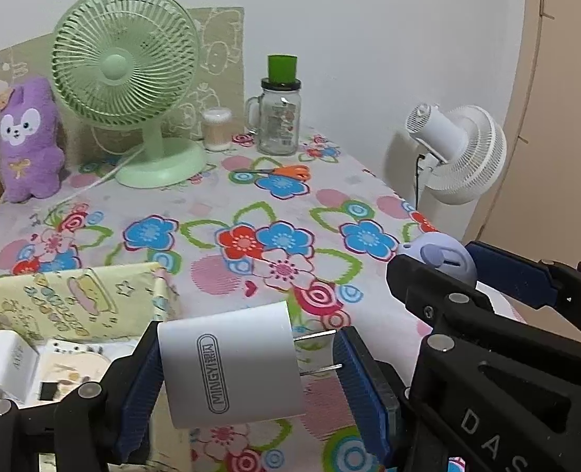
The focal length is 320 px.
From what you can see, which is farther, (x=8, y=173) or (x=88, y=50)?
(x=8, y=173)

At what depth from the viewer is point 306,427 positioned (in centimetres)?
22.6

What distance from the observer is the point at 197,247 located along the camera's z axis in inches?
14.90

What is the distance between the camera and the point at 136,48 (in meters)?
0.32

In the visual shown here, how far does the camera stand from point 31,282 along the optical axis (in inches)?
7.54

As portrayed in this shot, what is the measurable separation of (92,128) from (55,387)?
524 millimetres

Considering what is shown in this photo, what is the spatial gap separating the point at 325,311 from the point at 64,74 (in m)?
0.44

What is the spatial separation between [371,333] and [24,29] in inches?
28.48

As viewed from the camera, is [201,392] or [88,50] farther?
[88,50]

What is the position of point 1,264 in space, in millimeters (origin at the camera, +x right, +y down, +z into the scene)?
(-400, 37, 315)

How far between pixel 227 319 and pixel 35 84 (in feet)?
1.97

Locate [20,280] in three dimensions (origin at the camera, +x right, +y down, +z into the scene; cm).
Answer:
(-21.3, 3.4, 18.9)

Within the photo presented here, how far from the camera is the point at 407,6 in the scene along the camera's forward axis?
24.99 inches

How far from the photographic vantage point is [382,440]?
64mm

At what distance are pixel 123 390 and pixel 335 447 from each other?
0.21 m

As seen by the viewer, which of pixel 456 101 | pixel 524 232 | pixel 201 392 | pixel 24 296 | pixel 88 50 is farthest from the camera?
pixel 524 232

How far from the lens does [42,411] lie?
5.7cm

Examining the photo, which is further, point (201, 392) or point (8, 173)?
point (8, 173)

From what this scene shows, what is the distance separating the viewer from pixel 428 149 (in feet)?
2.48

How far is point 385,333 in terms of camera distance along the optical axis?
0.992ft

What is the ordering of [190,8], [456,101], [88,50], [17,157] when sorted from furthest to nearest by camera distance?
[456,101] > [190,8] > [17,157] > [88,50]

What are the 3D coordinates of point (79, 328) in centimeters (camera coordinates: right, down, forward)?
(-17.9, 8.0, 22.6)
